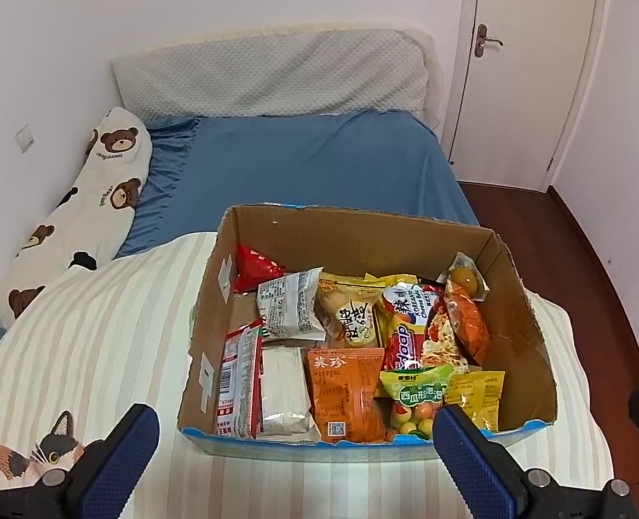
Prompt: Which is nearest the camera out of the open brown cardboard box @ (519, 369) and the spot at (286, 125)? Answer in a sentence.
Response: Depth-wise, of the open brown cardboard box @ (519, 369) and the spot at (286, 125), the nearer is the open brown cardboard box @ (519, 369).

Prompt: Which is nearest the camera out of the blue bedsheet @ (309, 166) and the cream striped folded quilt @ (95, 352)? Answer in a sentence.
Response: Depth-wise, of the blue bedsheet @ (309, 166) and the cream striped folded quilt @ (95, 352), the nearer is the cream striped folded quilt.

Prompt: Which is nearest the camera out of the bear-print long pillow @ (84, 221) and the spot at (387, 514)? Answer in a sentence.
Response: Depth-wise, of the bear-print long pillow @ (84, 221) and the spot at (387, 514), the nearer is the spot at (387, 514).

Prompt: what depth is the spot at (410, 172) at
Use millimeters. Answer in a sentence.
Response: In this image, the depth of the spot at (410, 172) is roughly 1147 mm.

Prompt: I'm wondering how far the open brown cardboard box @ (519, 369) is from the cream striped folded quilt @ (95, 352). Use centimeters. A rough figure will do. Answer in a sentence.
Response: The 3D distance between the cream striped folded quilt @ (95, 352) and the open brown cardboard box @ (519, 369) comes to 50 cm.

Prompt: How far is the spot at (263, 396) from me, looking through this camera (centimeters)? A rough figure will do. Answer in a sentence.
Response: The distance from the camera to the spot at (263, 396) is 30 cm.

